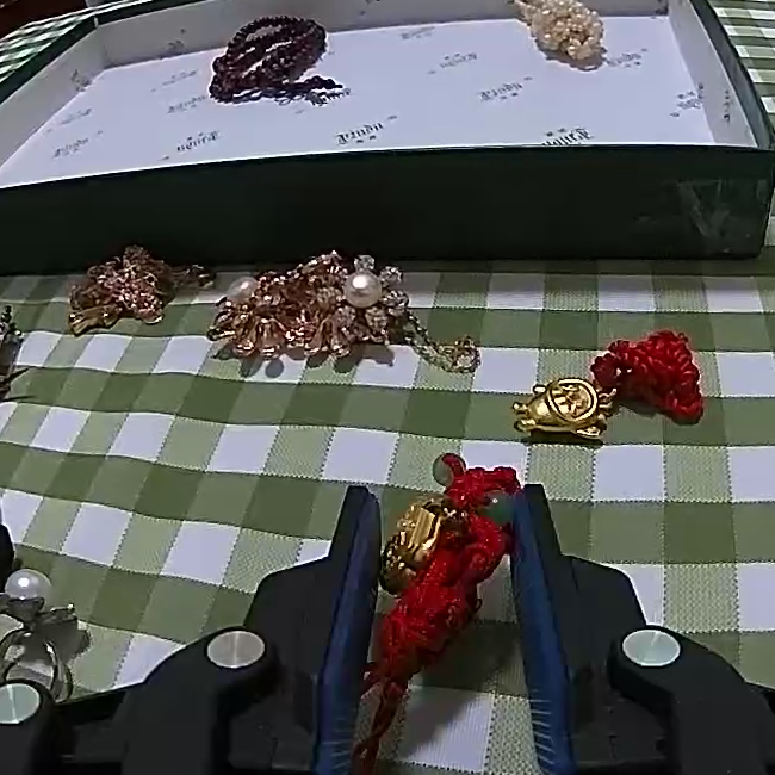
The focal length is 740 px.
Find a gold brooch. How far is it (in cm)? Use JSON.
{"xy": [568, 405], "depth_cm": 15.6}
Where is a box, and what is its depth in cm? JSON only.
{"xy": [38, 153], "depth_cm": 31.4}
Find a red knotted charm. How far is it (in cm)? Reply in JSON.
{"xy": [435, 605], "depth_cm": 10.4}
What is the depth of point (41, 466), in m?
0.166
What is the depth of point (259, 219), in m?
0.204
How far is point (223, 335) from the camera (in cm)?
18.8
